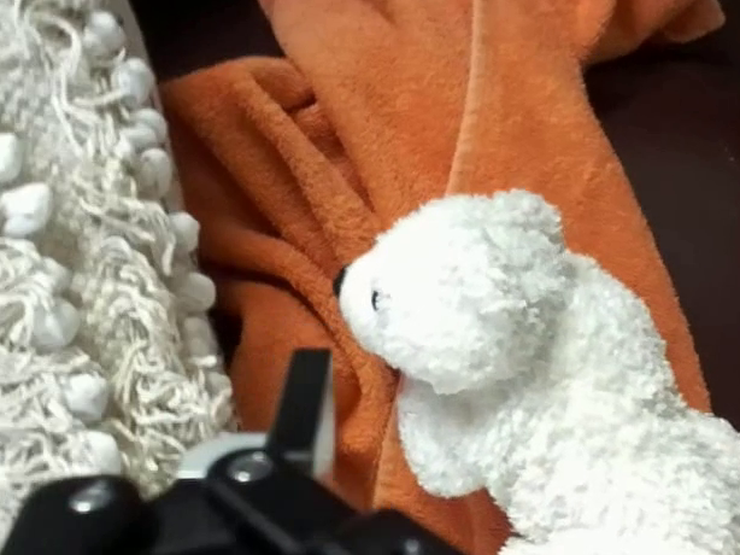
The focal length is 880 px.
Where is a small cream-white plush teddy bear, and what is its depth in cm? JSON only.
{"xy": [548, 420], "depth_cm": 27.4}
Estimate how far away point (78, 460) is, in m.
0.258
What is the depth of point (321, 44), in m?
0.390
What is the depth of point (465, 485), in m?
0.302
